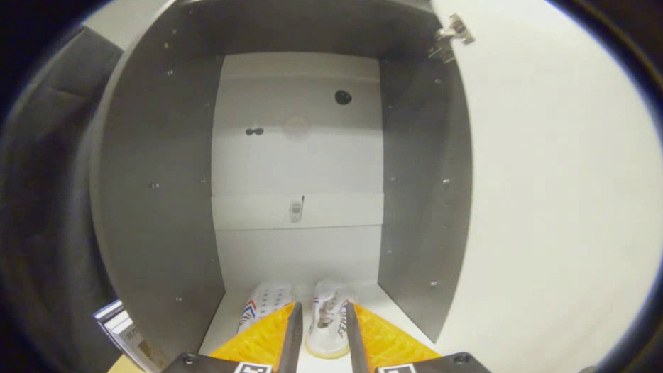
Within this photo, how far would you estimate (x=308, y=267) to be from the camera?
1.459ft

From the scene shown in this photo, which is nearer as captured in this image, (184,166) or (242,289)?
(184,166)

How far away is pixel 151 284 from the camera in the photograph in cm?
16.3

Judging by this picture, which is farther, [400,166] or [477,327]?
[400,166]

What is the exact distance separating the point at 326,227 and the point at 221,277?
0.821ft

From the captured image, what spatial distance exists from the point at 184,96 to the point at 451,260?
438 millimetres

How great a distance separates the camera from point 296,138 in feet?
1.449

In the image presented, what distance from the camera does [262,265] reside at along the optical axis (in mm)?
429

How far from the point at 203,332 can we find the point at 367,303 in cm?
29.8

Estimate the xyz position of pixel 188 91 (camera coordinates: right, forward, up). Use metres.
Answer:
(-0.210, 0.271, 0.171)

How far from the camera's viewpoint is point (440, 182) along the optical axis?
0.921 ft

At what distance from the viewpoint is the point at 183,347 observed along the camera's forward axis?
170 mm

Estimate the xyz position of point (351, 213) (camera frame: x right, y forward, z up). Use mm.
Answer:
(39, 456, -61)

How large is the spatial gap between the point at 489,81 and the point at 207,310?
1.716 ft

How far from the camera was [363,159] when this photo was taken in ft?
1.524

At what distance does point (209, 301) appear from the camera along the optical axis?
1.010 ft

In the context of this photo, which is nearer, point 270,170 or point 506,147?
point 506,147
